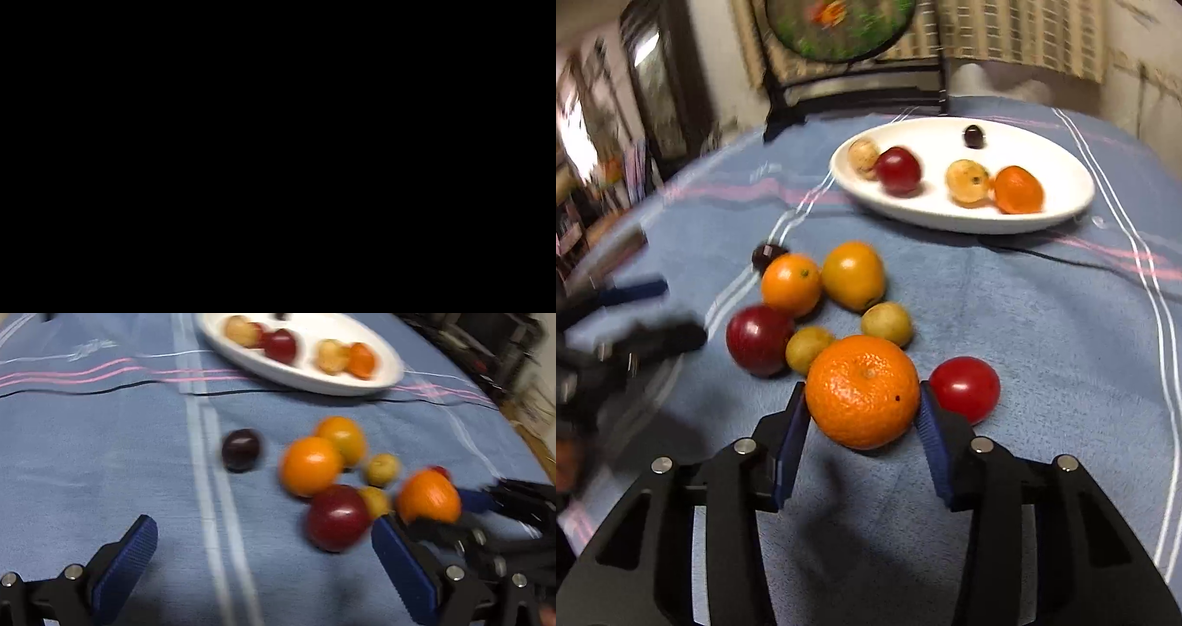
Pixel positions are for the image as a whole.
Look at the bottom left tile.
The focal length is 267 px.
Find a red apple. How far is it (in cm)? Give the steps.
Location: (337, 516)
Edges: (306, 537), (364, 502)
Apparent span = sqrt((364 - 306)^2 + (537 - 502)^2) = 68 px
Physical span: about 3.7 cm
Depth = focal length * physical span / apparent span = 267 * 3.7 / 68 = 14.5 cm
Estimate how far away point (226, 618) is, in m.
0.110
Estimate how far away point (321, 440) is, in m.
0.168
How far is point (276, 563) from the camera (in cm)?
13.7
